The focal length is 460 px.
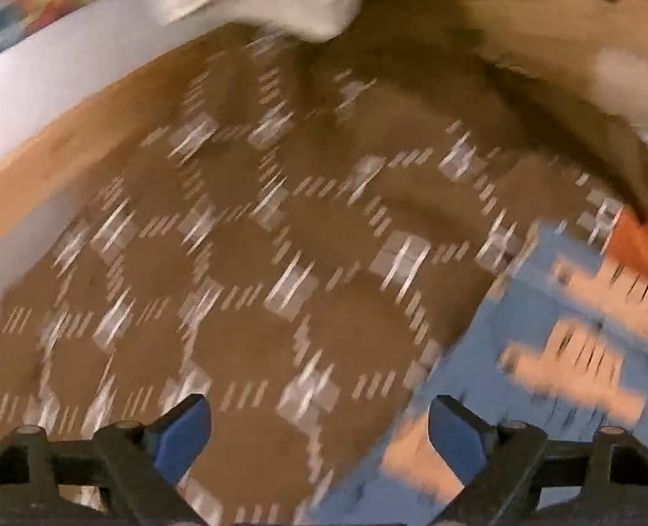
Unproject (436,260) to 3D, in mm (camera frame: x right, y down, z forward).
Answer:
(66, -2, 264)

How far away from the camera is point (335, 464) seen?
22.9 centimetres

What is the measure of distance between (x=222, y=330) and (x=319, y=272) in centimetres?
7.1

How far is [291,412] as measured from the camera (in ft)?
0.785

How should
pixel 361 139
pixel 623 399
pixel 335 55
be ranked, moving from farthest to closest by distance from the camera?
pixel 335 55 → pixel 361 139 → pixel 623 399

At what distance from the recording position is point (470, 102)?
1.084 feet

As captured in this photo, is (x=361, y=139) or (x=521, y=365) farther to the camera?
(x=361, y=139)

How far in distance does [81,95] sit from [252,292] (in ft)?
0.995

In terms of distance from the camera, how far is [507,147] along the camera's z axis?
297 mm

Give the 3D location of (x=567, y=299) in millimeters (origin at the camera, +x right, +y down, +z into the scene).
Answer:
(144, 20, 241)

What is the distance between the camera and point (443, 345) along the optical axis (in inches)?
9.89

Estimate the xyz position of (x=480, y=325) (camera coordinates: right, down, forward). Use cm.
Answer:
(9.1, 3.5, 25.2)

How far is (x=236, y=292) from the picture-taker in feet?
0.965

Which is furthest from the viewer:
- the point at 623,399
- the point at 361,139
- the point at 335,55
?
the point at 335,55

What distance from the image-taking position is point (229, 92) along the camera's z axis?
1.118 feet

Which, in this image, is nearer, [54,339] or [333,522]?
[333,522]

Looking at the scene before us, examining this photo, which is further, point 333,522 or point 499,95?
point 499,95

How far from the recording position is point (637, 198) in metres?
0.243

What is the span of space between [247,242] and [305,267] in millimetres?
51

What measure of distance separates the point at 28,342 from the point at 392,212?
0.968 feet

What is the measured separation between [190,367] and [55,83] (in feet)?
1.096

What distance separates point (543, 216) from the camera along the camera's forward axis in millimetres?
262

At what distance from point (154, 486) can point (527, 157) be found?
0.922 ft
